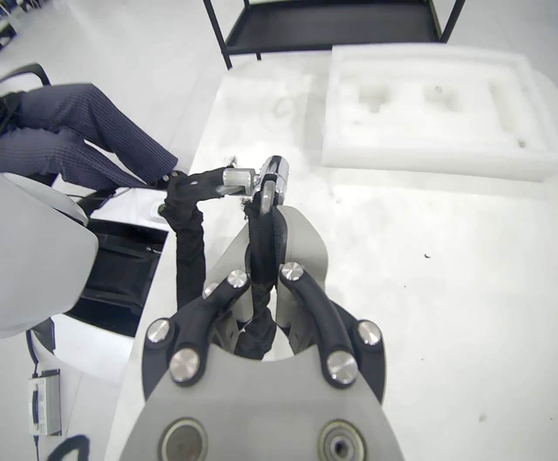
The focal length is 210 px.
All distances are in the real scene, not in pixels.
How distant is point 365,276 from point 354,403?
22.0 cm

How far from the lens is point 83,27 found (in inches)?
82.60

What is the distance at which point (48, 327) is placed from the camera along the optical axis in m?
0.60

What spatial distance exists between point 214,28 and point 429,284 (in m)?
0.98

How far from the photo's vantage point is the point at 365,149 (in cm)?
26.0

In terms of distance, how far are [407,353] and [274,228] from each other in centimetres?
23.3

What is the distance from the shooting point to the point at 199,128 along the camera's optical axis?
3.980 feet

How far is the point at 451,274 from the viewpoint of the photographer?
0.737ft

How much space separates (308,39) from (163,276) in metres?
0.87

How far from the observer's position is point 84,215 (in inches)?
16.46

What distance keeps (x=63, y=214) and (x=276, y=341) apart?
0.39 meters

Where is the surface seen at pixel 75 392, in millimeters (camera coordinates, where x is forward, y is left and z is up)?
(855, 842, -767)

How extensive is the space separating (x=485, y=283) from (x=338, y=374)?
0.28 m

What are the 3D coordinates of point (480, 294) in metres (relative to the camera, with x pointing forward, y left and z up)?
(0.211, -0.242, -0.082)

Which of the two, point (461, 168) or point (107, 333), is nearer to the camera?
point (461, 168)

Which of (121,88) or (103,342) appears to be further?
(121,88)

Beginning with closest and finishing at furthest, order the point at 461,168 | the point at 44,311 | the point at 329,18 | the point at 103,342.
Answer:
the point at 461,168 → the point at 44,311 → the point at 103,342 → the point at 329,18

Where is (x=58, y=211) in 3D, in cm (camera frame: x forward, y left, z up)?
(32.2, 32.8, 1.5)

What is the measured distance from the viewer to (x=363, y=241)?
0.850 ft

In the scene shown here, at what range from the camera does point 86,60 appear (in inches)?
70.20

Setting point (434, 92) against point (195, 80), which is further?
point (195, 80)

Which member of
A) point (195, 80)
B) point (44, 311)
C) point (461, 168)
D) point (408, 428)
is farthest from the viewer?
point (195, 80)

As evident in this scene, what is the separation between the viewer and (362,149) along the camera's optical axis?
0.26 meters
